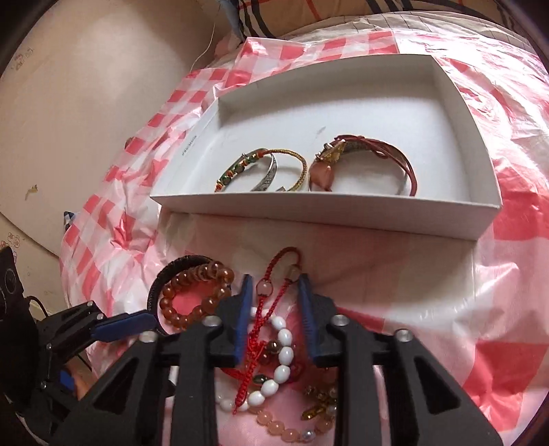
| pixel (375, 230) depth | 11.0 cm |
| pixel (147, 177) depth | 30.0 cm |
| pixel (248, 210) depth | 14.7 cm |
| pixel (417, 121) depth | 12.7 cm |
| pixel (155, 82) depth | 62.2 cm |
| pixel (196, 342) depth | 6.5 cm |
